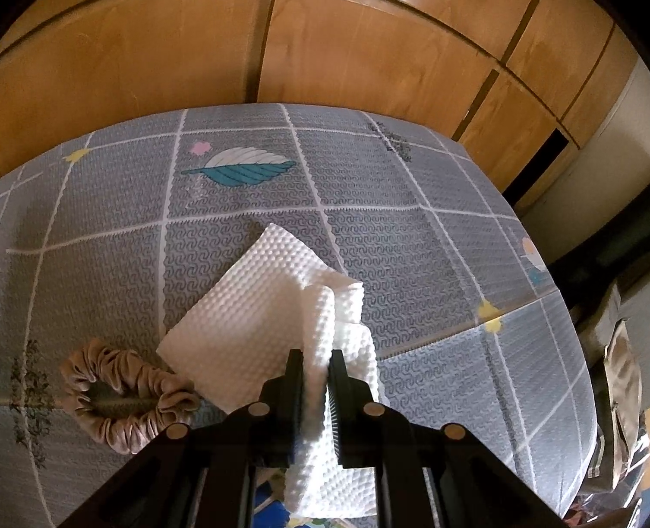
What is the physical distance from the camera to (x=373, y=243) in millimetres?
177

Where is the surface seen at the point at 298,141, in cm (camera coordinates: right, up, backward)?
(-2.3, 11.1, -22.2)

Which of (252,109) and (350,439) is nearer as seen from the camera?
(350,439)

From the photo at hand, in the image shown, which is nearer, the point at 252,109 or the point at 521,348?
the point at 521,348

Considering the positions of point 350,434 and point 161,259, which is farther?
point 161,259

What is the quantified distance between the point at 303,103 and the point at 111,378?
346mm

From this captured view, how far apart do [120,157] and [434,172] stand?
12.05 inches

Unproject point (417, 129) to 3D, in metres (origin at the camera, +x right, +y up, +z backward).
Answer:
(0.129, 0.188, -0.320)

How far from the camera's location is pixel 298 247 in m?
0.153

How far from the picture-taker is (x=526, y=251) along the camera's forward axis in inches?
9.69

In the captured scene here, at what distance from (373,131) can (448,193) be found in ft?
0.352

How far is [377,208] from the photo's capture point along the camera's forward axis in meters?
0.198

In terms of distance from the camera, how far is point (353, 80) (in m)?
0.291

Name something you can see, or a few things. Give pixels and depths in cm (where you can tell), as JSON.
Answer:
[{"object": "beige scrunchie", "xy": [121, 396], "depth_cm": 8.3}, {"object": "grey checked bedspread", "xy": [406, 254], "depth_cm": 18.1}, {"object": "blue printed sheet", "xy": [272, 521]}, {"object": "white dimpled cloth", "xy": [242, 314], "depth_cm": 12.5}]

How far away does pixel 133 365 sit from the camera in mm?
84

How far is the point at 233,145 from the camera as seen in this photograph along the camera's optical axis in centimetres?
19.9

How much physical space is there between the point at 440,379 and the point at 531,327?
12.7 cm

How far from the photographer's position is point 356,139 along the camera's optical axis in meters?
0.250
